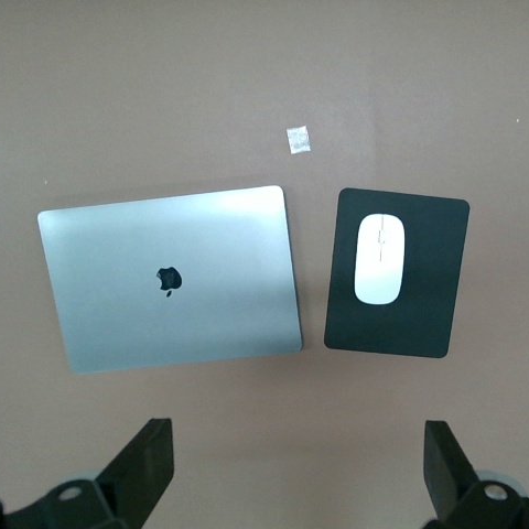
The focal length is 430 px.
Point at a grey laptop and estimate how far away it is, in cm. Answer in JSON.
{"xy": [174, 280], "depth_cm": 52.8}
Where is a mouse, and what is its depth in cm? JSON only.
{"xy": [380, 236], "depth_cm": 53.1}
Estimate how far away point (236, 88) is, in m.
0.504
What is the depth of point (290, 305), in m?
0.536
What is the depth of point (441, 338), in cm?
55.6
